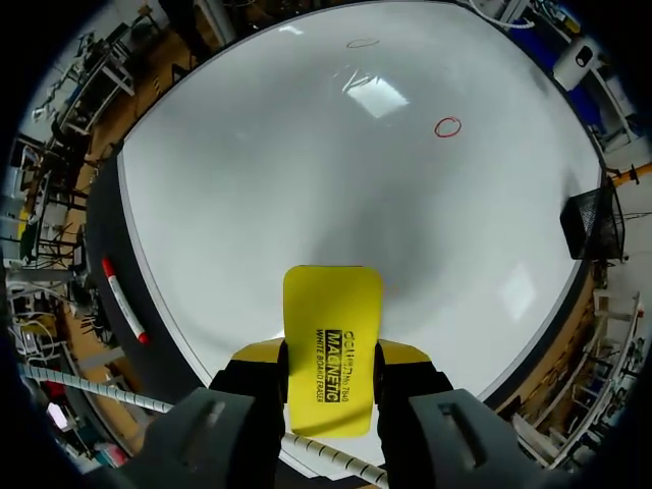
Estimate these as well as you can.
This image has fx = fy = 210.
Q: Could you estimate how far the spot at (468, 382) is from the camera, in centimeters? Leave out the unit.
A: 15.4
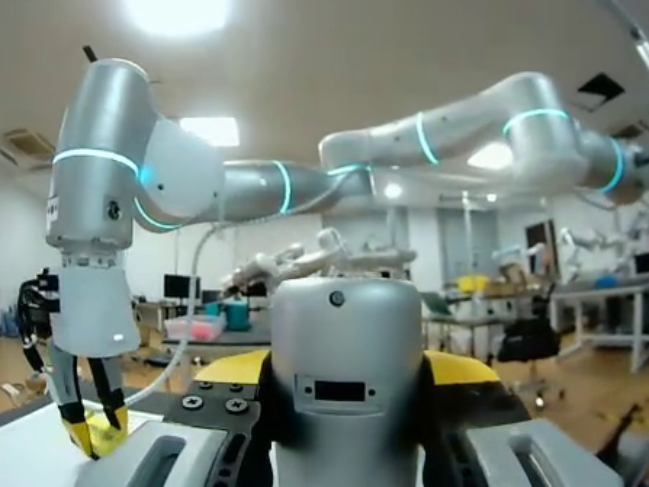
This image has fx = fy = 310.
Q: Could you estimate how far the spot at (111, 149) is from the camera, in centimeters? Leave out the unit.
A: 21.8
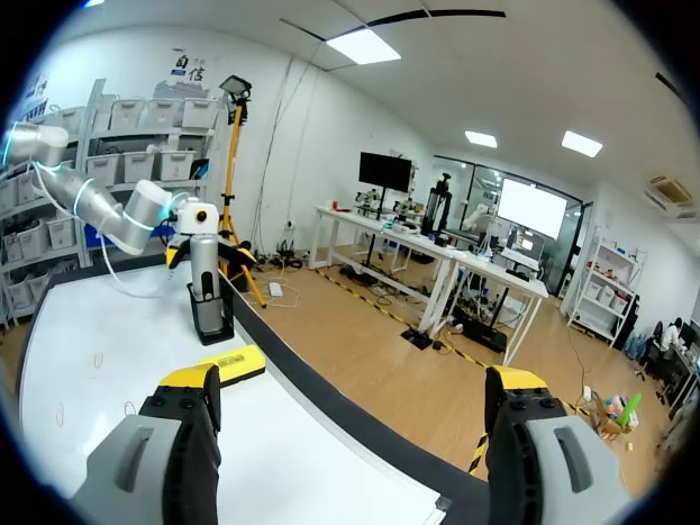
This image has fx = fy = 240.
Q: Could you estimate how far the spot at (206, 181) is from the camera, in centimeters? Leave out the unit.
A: 158.6
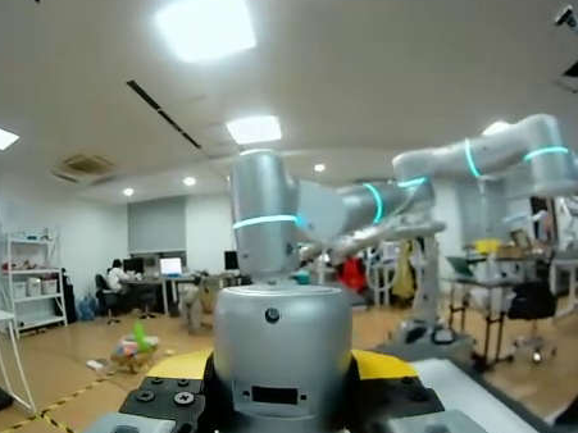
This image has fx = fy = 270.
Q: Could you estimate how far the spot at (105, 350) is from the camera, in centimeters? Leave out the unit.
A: 240.9
